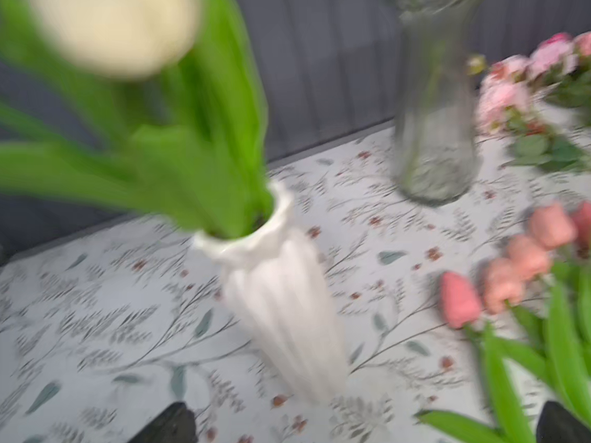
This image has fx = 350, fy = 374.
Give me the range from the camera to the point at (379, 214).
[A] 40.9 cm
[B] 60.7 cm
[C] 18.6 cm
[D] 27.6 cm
A
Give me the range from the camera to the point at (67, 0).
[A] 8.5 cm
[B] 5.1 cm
A
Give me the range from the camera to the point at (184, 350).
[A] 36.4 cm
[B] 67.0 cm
A
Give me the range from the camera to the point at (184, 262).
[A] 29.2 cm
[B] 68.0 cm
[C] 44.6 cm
C
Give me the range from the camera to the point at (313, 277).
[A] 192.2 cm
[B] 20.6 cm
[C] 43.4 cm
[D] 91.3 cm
B
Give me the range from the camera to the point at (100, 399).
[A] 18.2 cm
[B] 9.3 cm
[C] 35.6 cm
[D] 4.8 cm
C
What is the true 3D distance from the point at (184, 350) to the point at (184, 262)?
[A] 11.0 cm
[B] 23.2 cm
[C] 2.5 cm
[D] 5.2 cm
A
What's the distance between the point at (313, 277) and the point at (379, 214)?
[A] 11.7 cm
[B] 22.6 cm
B
